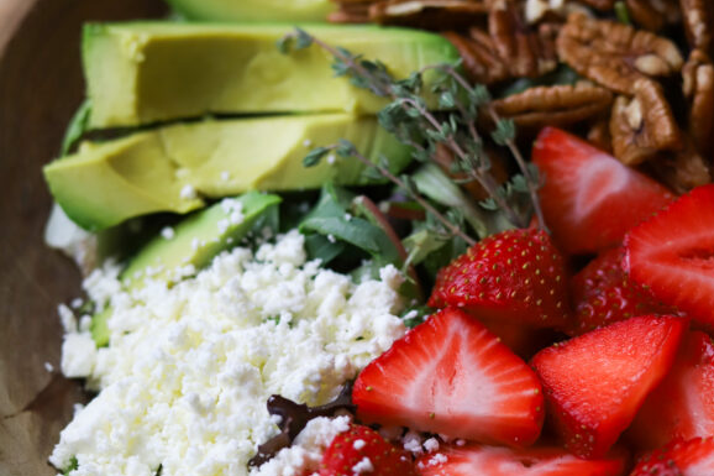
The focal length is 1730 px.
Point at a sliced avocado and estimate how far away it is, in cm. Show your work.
Location: (236, 68)
Edge pixels: (85, 76), (457, 57)
Size in the image = √((457 − 85)² + (76 − 57)²) = 372 px
Physical size ≈ 8.1 cm
Depth = focal length × physical size ÷ size in the image = 1730 × 8.1 ÷ 372 = 37.7 cm
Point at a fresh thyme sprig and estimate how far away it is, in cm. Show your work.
Location: (436, 134)
Edge pixels: (298, 30), (540, 223)
Size in the image = √((540 − 298)² + (223 − 30)²) = 310 px
Physical size ≈ 6.5 cm
Depth = focal length × physical size ÷ size in the image = 1730 × 6.5 ÷ 310 = 36.3 cm
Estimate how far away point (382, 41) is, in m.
0.38
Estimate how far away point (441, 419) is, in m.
0.33
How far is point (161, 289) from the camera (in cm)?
35.8
